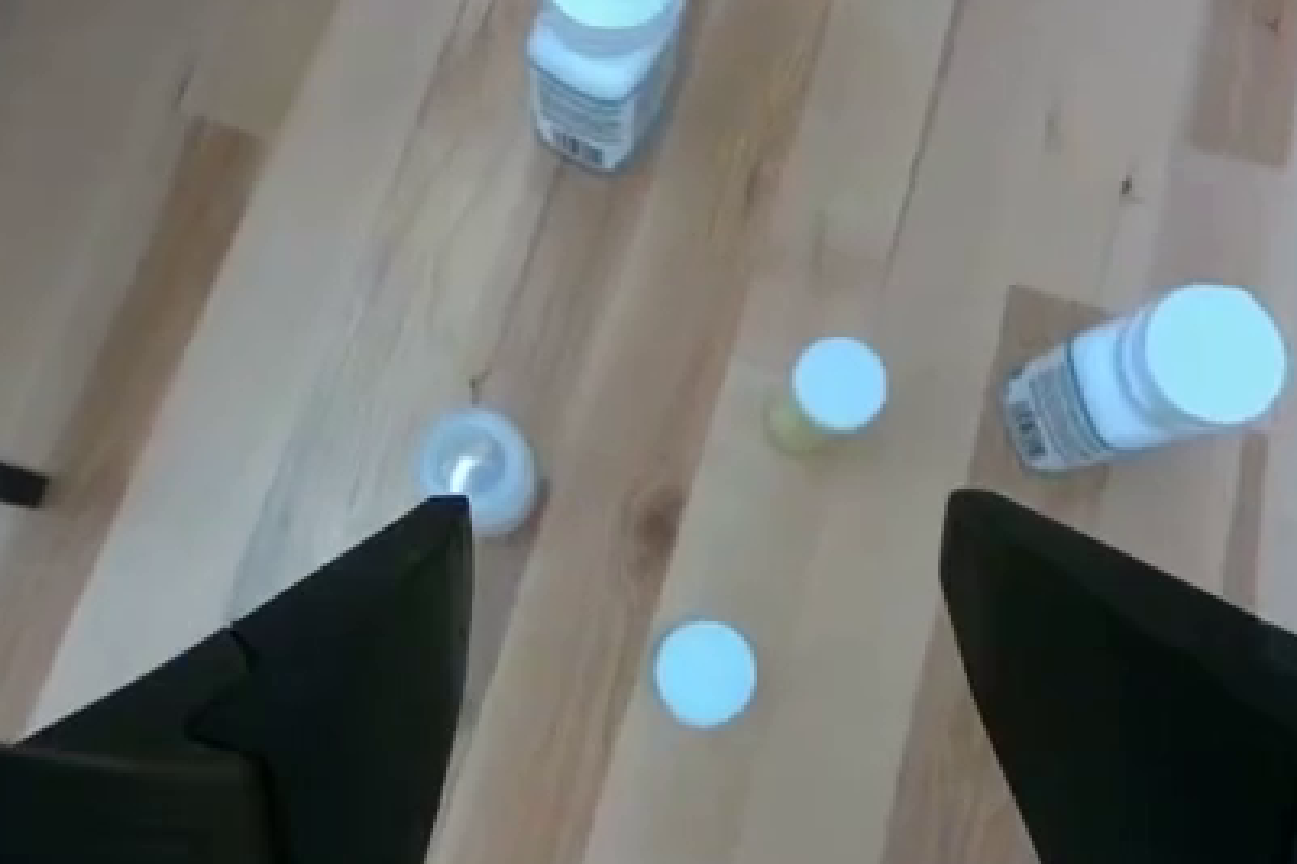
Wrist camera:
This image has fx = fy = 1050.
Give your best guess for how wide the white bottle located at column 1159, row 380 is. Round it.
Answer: 0.04 m
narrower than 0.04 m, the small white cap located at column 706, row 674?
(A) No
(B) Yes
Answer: B
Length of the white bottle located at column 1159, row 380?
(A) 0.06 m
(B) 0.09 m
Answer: B
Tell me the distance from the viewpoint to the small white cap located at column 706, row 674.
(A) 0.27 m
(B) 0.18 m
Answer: A
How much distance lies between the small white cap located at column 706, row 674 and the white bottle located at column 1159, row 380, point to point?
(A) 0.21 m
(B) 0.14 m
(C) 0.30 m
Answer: B
